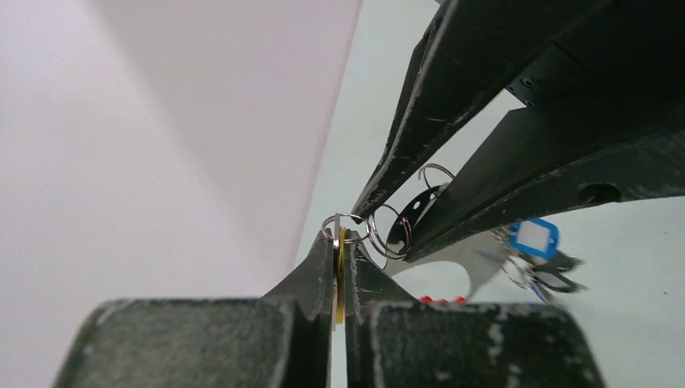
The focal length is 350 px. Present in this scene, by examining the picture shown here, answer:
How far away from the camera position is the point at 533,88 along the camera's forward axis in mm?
121

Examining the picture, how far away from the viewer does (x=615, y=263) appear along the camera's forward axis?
0.30 meters

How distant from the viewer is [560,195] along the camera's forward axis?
93 millimetres

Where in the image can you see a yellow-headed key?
(341,279)

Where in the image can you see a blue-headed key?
[533,238]

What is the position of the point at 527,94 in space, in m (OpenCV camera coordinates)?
(0.067, -0.037, 0.126)

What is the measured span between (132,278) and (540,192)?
616 mm

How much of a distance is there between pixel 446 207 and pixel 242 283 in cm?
59.8

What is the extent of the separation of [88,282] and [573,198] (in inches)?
24.81

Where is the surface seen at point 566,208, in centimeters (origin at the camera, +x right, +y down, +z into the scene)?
(6.1, 0.4, 9.6)

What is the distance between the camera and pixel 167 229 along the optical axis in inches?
22.81

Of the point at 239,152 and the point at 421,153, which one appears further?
the point at 239,152

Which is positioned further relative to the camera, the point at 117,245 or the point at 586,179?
the point at 117,245

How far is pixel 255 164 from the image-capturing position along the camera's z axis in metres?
0.67

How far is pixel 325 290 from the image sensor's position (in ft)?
0.28

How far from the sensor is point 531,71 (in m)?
0.11

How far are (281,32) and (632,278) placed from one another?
0.68 m

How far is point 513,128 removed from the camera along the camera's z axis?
0.410 ft

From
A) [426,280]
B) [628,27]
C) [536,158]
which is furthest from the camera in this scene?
[426,280]
